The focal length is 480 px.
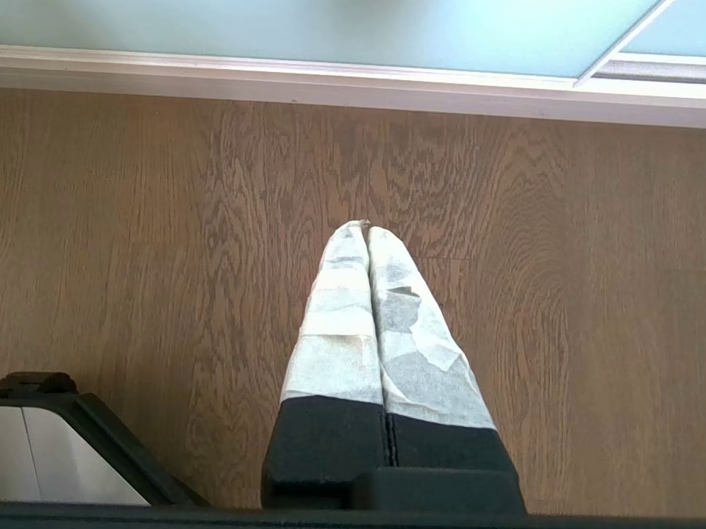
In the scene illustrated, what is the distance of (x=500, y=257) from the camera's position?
699mm

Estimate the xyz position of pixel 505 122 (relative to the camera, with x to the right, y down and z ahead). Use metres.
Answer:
(0.226, -0.212, 0.725)

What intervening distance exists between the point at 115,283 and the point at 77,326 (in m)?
0.077

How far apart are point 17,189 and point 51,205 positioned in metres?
0.056

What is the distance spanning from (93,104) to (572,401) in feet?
2.678

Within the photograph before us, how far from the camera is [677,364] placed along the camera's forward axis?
71.8cm

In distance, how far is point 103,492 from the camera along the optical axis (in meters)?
0.375

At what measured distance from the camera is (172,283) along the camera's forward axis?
65.3cm

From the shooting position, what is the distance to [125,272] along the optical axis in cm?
64.8

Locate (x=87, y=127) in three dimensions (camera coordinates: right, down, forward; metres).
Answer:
(-0.390, -0.202, 0.670)

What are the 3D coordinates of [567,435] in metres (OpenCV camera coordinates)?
(0.299, 0.240, 0.684)

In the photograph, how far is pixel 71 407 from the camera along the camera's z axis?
385 millimetres

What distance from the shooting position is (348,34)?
568 mm

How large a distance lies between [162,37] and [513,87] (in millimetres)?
465

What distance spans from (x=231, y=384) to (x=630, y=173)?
26.01 inches

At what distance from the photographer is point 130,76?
641mm

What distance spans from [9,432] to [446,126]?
0.647m

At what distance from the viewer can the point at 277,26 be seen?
0.553 m
